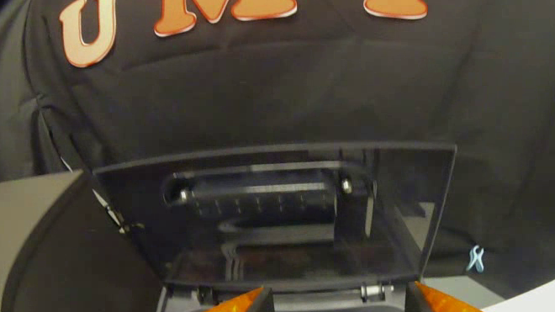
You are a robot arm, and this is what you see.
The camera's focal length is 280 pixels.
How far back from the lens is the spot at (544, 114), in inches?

roughly 21.1 inches

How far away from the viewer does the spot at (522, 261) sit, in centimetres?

roughly 72.1 centimetres

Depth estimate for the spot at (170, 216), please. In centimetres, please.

roughly 30.2 centimetres

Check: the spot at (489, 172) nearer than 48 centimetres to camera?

no

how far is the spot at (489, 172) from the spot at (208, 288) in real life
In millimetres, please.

roughly 883 millimetres

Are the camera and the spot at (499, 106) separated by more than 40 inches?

no

